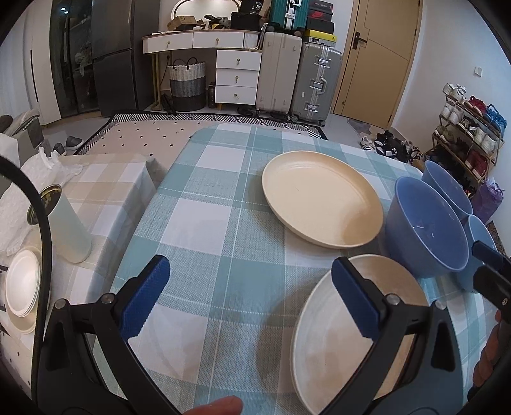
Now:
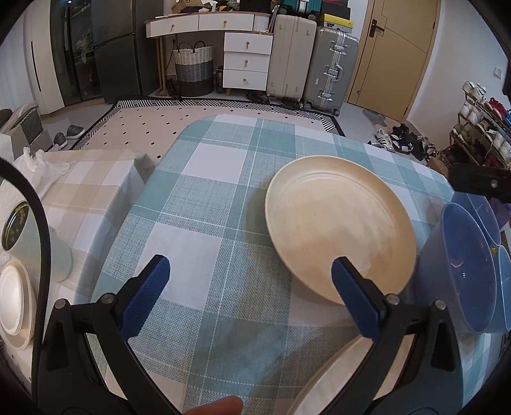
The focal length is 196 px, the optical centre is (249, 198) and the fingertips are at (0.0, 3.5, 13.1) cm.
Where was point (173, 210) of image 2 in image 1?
[192, 190]
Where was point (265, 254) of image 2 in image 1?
[264, 217]
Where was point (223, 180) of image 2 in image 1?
[229, 170]
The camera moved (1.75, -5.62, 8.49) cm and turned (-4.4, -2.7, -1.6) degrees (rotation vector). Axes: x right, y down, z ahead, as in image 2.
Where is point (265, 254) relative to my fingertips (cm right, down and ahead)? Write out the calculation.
In image 1: (264, 217)
Lens distortion: small
Without the rotation = (264, 217) rotated by (4.4, 2.7, 1.6) degrees = (273, 202)
Shift in y = 202 − 254 = -52 px
Pixels from centre = 202 − 198 = 4 px
Depth = (focal length × move down − pixels from centre × move ahead) / shift = (196 × (-5.62) − 4 × 8.49) / (-52) = (-1101.52 − 33.96) / (-52) = -1135.48 / (-52) = 21.8 cm
Right of the camera ≈ 1.8 cm
Down from the camera ≈ 6.5 cm
Offset = (right, down, depth) − fingertips = (1.8, 6.5, 21.8) − (0.0, 3.5, 13.1) = (1.8, 3.0, 8.7) cm
Between the fingers? no
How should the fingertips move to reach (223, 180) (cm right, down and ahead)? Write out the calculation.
In image 1: (229, 170)
Lens distortion: small
Without the rotation = (229, 170) rotated by (4.4, 2.7, 1.6) degrees = (239, 154)
Shift in y = 154 − 180 = -26 px
Pixels from centre = 154 − 198 = -44 px
Depth = (focal length × move down − pixels from centre × move ahead) / shift = (196 × (-5.62) − (-44) × 8.49) / (-26) = (-1101.52 − (-373.56)) / (-26) = -727.96 / (-26) = 28.0 cm
Right of the camera = (x − centre x) × depth / focal length = (223 − 249) × 28.0 / 196 = -3.7 cm
Down from the camera = (y − centre y) × depth / focal length = (180 − 198) × 28.0 / 196 = -2.6 cm
Offset = (right, down, depth) − fingertips = (-3.7, -2.6, 28.0) − (0.0, 3.5, 13.1) = (-3.7, -6.1, 14.9) cm
Between the fingers? no
